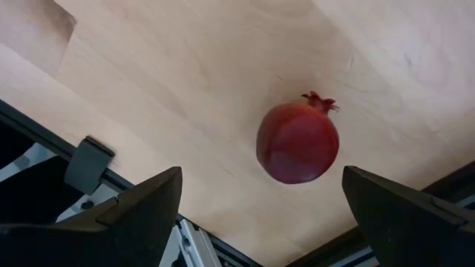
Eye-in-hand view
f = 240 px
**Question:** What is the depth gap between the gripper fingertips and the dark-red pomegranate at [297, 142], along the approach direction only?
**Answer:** In the gripper's forward direction, the gap from the tips to the dark-red pomegranate at [297, 142] measures 0.018 metres.

